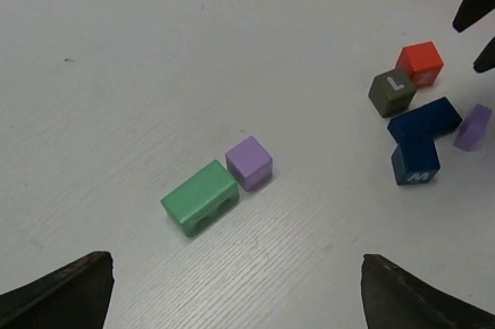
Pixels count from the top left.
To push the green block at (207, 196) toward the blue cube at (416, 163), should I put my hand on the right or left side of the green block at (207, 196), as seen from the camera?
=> Left
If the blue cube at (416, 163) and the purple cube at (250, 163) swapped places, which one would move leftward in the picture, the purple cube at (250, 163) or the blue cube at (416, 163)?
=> The blue cube
